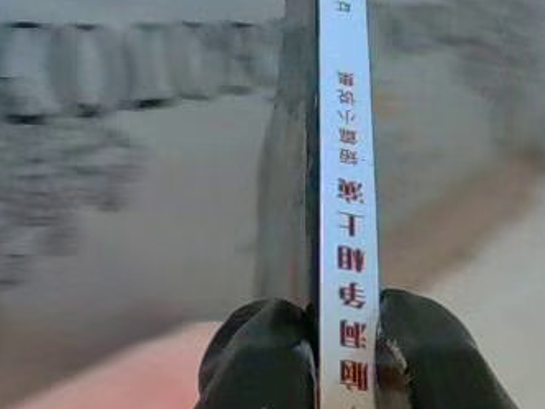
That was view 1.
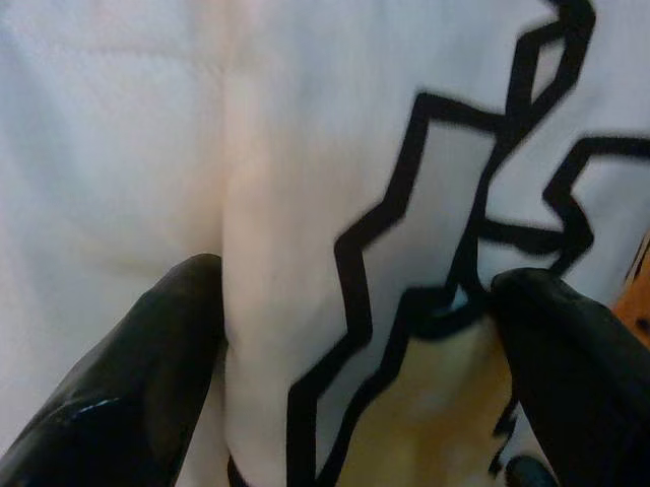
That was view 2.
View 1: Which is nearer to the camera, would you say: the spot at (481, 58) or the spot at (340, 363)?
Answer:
the spot at (340, 363)
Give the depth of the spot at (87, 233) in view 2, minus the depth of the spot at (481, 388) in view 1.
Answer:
24 mm
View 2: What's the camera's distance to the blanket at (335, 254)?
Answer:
77 mm
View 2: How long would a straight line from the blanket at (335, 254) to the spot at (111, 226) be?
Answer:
52 mm
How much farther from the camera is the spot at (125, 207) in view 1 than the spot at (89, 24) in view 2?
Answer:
382 mm
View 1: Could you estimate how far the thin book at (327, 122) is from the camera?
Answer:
100 mm
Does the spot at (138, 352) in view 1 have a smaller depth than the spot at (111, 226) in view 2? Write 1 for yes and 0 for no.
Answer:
0
